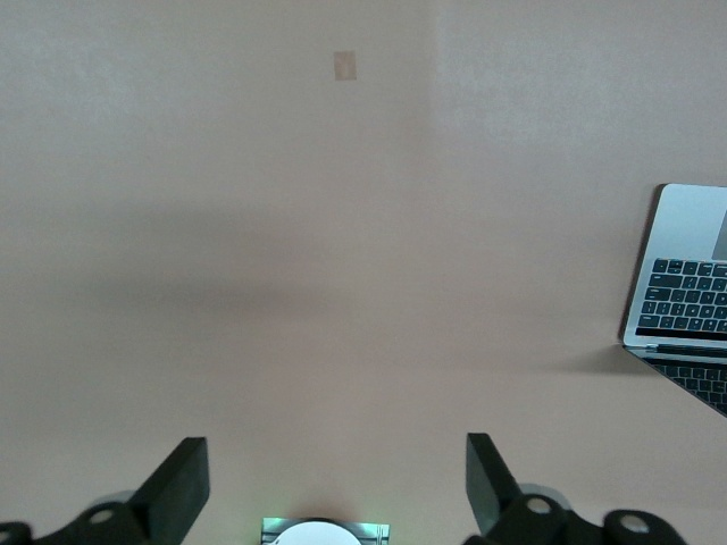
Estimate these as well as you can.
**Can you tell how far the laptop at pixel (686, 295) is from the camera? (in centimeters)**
Roughly 55.5 cm

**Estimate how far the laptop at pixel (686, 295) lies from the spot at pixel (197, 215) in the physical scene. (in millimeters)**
Roughly 621 mm

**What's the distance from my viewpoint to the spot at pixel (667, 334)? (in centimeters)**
Roughly 57.0 cm

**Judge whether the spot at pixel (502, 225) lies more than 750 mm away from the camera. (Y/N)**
N

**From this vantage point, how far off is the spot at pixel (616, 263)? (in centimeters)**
Roughly 54.7 cm

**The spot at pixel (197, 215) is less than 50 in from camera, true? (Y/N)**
Y

